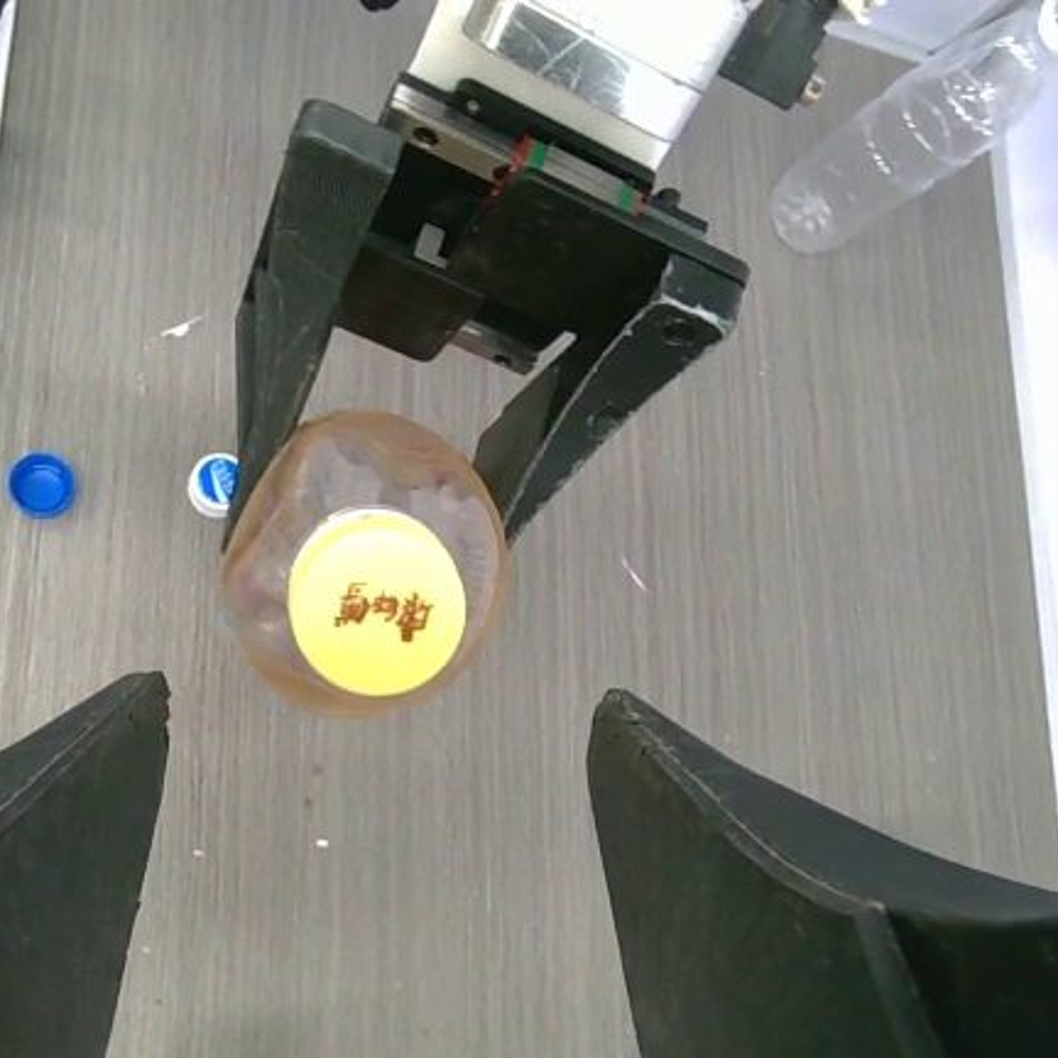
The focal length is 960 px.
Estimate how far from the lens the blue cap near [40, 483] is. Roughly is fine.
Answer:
about 47 cm
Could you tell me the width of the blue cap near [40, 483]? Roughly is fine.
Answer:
about 3 cm
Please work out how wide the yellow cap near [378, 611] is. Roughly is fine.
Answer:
about 3 cm
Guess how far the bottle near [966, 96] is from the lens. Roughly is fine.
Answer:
about 52 cm
